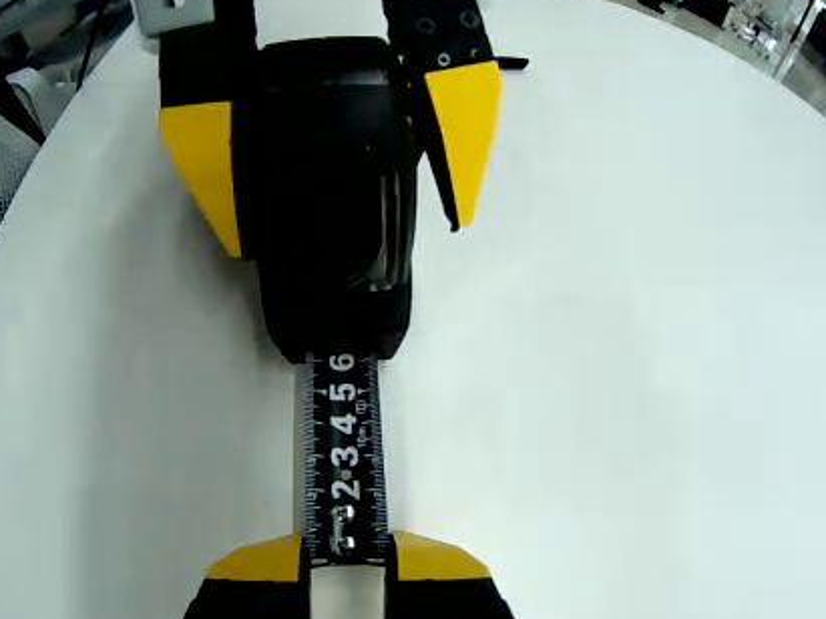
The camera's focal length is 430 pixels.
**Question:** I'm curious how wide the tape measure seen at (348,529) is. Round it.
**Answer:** 2 cm

